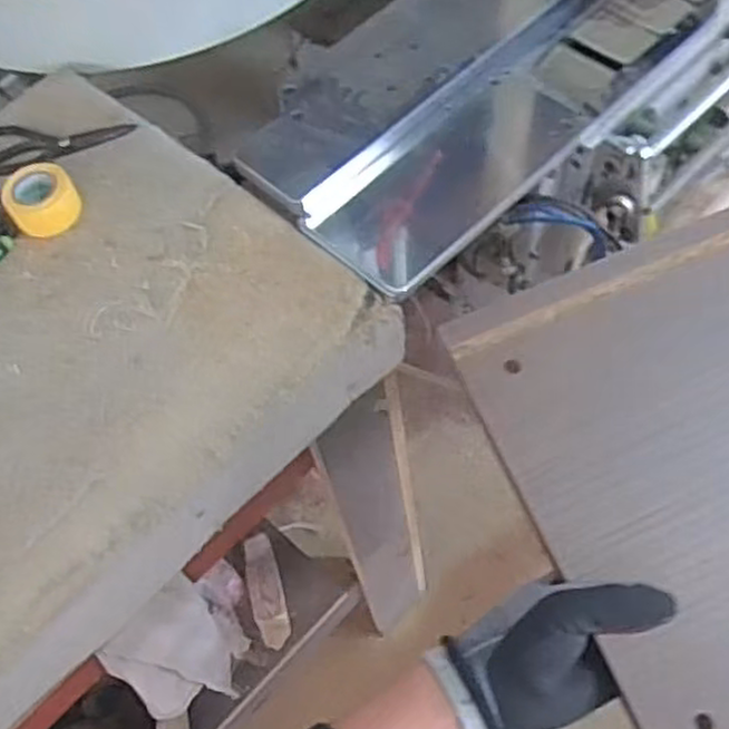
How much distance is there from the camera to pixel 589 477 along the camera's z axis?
1.625ft

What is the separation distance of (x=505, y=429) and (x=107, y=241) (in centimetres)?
47.2

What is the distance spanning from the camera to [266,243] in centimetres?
77.3

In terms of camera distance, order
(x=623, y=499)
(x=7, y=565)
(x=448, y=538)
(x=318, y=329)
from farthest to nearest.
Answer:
(x=448, y=538)
(x=318, y=329)
(x=7, y=565)
(x=623, y=499)

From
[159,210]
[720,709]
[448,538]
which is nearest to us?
[720,709]

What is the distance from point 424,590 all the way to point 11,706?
37.84 inches

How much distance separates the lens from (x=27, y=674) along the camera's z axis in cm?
62.8

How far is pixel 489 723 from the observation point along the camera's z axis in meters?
0.444

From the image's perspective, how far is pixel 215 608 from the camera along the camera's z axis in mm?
925

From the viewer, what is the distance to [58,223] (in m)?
0.800

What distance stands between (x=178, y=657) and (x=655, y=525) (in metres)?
0.586

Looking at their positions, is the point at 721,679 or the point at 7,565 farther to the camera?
the point at 7,565

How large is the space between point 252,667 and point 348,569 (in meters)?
0.203

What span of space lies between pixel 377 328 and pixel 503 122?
65.9 cm

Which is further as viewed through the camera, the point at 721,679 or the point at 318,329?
the point at 318,329

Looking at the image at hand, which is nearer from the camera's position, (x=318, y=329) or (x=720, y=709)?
(x=720, y=709)

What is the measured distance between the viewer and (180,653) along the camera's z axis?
0.864m

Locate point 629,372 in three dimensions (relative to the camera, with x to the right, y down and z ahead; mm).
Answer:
(169, 7, 516)

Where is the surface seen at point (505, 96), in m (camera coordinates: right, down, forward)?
(0.211, -0.397, 1.239)

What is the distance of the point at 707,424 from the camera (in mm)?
499

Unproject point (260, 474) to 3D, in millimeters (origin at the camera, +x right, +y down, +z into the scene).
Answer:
(-94, 100, 721)

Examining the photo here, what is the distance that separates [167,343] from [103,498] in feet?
0.497

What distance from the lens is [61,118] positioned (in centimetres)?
87.8
